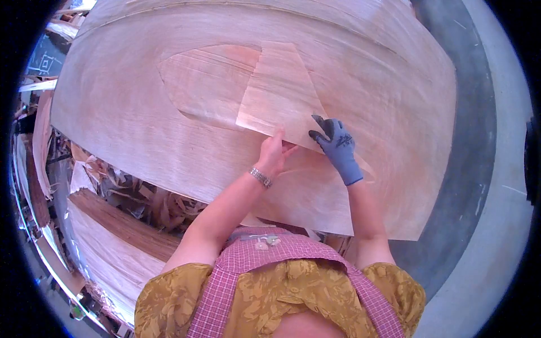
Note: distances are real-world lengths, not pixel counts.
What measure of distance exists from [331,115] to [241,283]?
49.5cm

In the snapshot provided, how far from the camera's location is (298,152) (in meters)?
0.52

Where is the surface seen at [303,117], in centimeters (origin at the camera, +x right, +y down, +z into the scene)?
(8.3, -12.7, 48.1)

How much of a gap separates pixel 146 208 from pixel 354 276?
150.6 cm

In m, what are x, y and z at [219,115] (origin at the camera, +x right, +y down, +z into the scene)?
(-0.155, -0.134, 0.465)

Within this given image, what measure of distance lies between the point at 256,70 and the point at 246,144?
8.73 inches

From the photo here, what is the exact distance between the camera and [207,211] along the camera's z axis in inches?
13.20

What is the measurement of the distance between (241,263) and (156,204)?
4.204 ft

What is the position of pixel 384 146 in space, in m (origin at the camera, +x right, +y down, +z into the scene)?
(0.417, -0.060, 0.558)

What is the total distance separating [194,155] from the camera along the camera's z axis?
0.48 meters

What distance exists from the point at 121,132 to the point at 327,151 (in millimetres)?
691

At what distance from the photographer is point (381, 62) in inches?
20.00

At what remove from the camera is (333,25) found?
484mm

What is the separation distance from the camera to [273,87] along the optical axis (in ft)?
1.53

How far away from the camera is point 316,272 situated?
201 mm

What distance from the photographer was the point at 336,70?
488mm

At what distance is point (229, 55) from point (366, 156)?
56.3 centimetres

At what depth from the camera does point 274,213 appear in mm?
557
